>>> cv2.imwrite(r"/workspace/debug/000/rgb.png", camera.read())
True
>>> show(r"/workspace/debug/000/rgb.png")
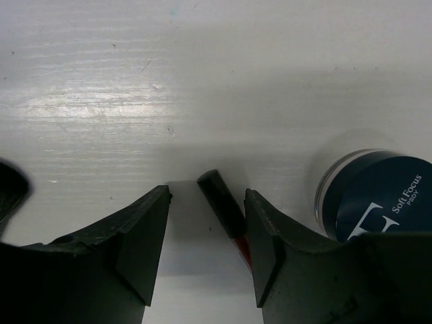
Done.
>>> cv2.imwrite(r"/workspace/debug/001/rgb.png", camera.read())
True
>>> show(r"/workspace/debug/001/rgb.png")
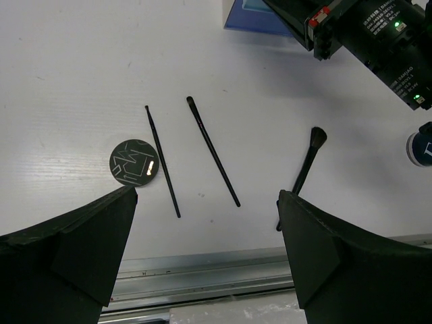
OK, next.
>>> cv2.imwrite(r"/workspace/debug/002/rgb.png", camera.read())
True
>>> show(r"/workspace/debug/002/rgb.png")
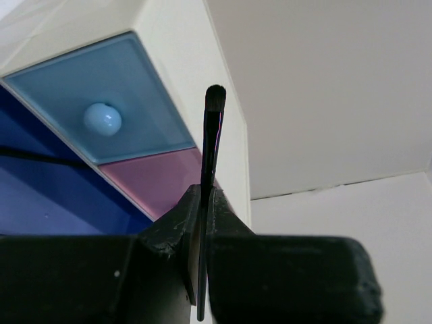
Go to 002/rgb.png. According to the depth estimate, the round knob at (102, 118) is 14.1 cm from the camera.
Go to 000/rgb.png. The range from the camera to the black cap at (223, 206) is 14.3 cm.
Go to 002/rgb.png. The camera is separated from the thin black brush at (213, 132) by 12.9 cm.
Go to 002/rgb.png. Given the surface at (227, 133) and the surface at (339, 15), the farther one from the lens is the surface at (339, 15).
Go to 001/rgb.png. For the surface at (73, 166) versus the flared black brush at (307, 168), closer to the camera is the surface at (73, 166).
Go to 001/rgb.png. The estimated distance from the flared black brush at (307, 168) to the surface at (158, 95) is 25.1 cm.
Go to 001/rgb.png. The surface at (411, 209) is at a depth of 45.8 cm.
